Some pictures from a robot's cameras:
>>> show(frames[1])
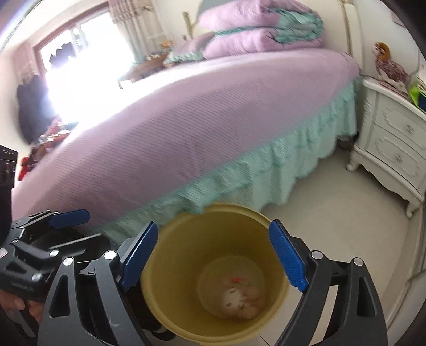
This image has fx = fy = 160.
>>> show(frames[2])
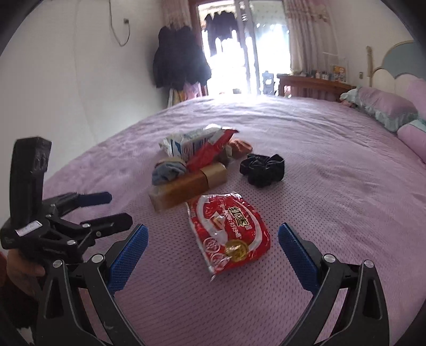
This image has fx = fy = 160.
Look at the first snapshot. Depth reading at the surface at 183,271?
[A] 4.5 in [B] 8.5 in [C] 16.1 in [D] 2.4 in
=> [C]
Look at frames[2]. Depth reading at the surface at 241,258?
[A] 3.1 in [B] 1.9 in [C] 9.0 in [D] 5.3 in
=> [D]
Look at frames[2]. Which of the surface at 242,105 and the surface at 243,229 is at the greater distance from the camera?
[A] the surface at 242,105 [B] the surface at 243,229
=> [A]
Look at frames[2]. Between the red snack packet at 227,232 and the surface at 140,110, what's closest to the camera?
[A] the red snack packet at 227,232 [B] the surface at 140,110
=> [A]
